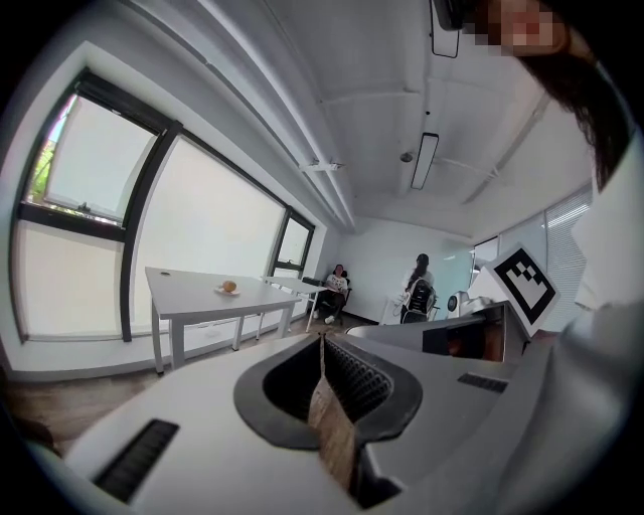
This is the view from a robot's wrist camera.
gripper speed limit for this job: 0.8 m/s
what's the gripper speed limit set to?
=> 0.8 m/s
How far away does the point at (212, 203) sit from the point where this was shot? I need it in feet. Answer in JSON.
=> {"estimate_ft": 3.8}
The white table located at (186, 295) and the point at (361, 198): distance? I need it in feet. Answer in JSON.
=> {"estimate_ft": 12.2}
Hey, which is nearer the camera, the white table located at (186, 295) or the plate located at (233, 293)? Answer in JSON.
=> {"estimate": "white table"}
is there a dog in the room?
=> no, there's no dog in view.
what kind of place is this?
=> it's an indoor room with white walls, big windows and a brown floor.
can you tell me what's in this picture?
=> it's a fisheye view of a bright white room with tables by the windows, a few people around, and a grey device with a black opening up close.
